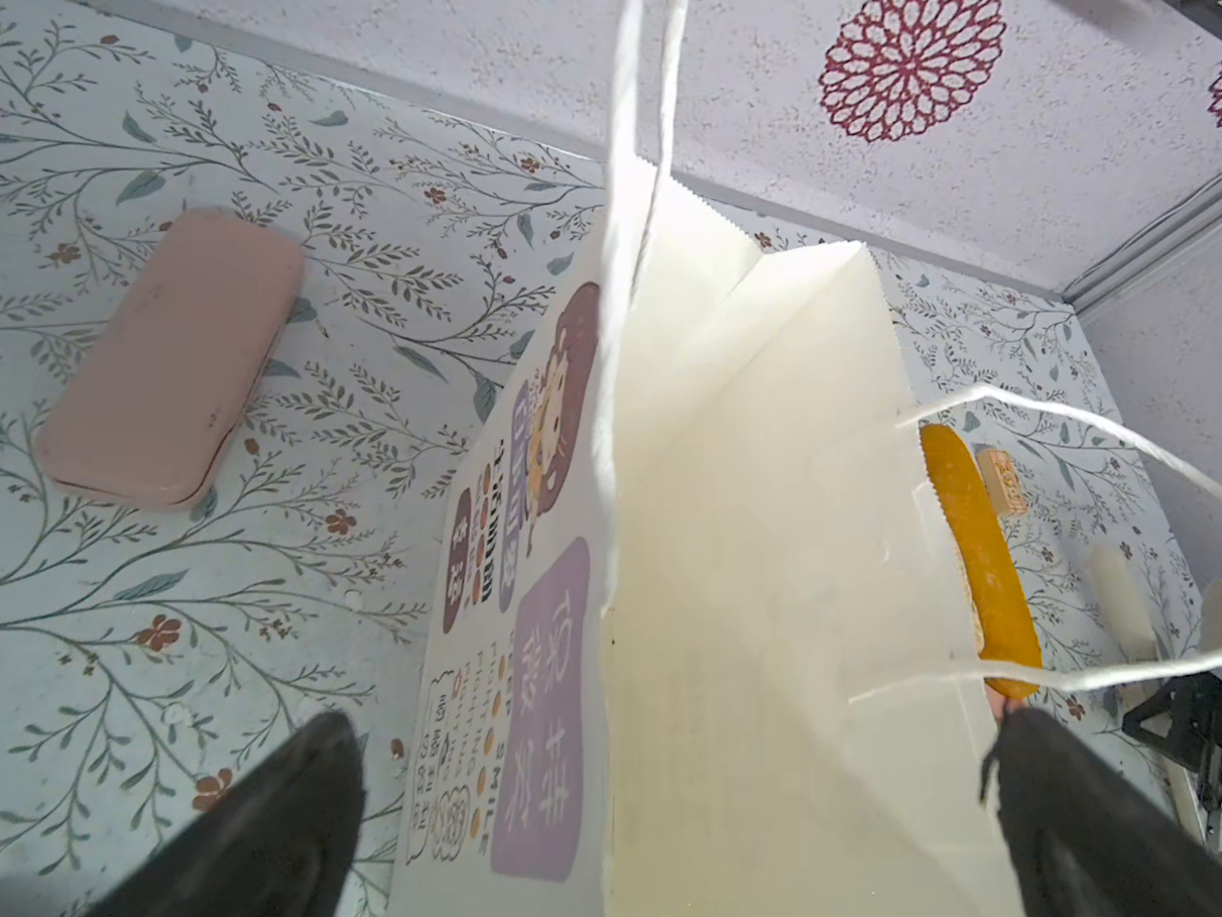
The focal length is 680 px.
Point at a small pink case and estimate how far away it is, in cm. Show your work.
Location: (143, 421)
Edges: (105, 499), (237, 217)
Span in the image = √((237 - 105)² + (499 - 217)²) = 311 px
True span ≈ 16.4 cm
Depth = focal length · true span / span in the image = 680 · 16.4 / 311 = 35.9 cm
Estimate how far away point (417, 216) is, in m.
0.51
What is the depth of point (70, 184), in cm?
40.8
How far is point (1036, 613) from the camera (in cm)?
60.3
